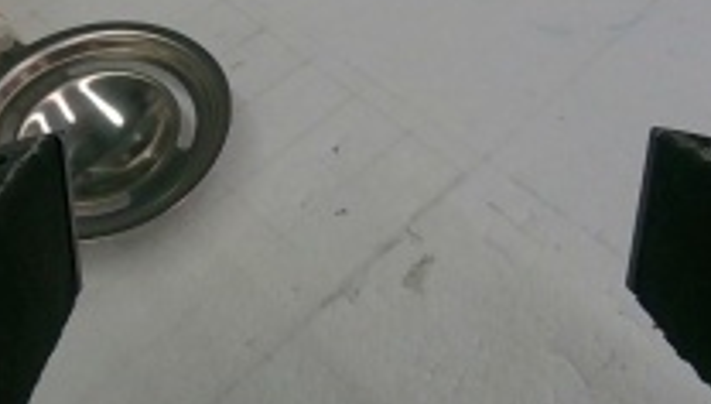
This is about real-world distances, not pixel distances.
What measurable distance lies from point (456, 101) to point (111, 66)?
0.323ft

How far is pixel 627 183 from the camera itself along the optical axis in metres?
0.20

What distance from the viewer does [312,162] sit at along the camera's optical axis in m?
0.20

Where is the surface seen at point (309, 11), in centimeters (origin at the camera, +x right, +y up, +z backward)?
(-1.5, 6.1, -23.3)

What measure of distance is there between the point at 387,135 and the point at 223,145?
4.5 centimetres

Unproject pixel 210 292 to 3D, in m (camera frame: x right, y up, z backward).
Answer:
(-0.035, -0.021, -0.175)

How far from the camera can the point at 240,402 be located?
0.528 feet

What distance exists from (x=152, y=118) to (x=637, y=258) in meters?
0.13

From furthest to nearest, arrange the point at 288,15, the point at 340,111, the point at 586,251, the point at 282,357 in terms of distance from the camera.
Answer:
the point at 288,15 → the point at 340,111 → the point at 586,251 → the point at 282,357

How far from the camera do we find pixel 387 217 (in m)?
0.19

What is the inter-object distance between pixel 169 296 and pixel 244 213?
0.094 feet

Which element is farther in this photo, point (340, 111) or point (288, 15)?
point (288, 15)

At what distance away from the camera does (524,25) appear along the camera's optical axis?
0.769 feet

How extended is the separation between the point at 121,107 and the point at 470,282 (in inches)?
3.97

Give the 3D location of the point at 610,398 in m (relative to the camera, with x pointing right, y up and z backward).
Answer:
(0.053, -0.041, -0.168)

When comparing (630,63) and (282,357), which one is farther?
(630,63)

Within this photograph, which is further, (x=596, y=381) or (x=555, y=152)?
(x=555, y=152)

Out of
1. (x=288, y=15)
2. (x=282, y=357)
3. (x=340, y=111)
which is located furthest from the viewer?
(x=288, y=15)

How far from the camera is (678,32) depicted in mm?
236

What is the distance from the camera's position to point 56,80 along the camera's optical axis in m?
0.20

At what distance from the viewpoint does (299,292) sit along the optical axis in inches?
6.97

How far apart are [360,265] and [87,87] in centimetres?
8.9

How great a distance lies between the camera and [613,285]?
18.3 cm
